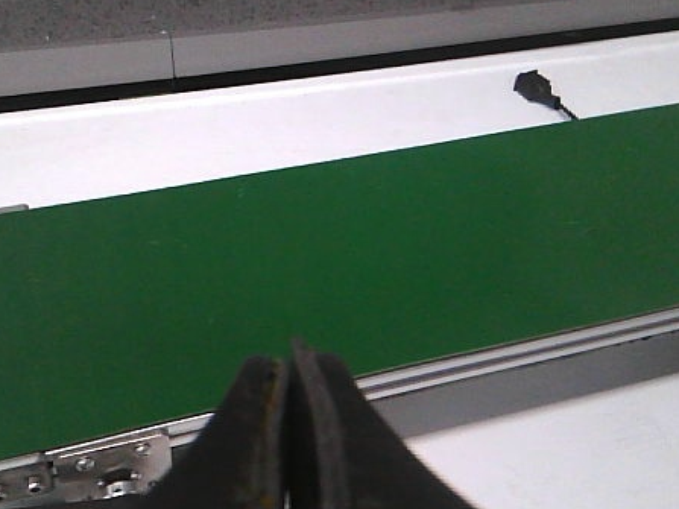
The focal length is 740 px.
Relative to the point at (451, 315), the point at (576, 132) is further back by 10.5 centimetres.
The distance from the camera to the point at (58, 304) comes out to 36.3 centimetres.
In the real scene, the point at (556, 286) and the point at (169, 303) are separated by 19.9 centimetres, point to point.
The Euclidean distance from the point at (58, 304) to the point at (576, 132) measures 32.9 centimetres.
Of the point at (494, 418) and the point at (134, 328), the camera is closer to the point at (134, 328).
From the viewpoint of this photo, the point at (169, 303) is 36.9 centimetres away.
The depth of the point at (556, 286) is 39.6 centimetres.
